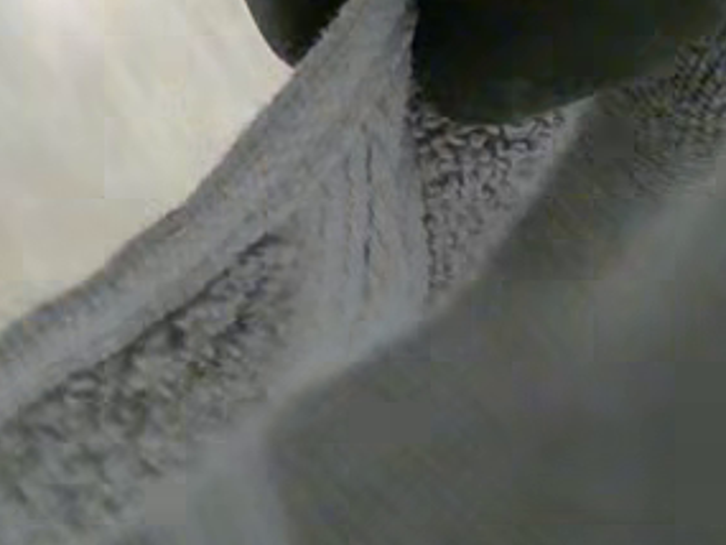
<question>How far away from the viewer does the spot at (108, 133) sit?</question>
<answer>61.1cm</answer>
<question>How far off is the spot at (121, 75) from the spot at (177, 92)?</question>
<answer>3.7cm</answer>
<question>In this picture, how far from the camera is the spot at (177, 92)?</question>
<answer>62.1cm</answer>
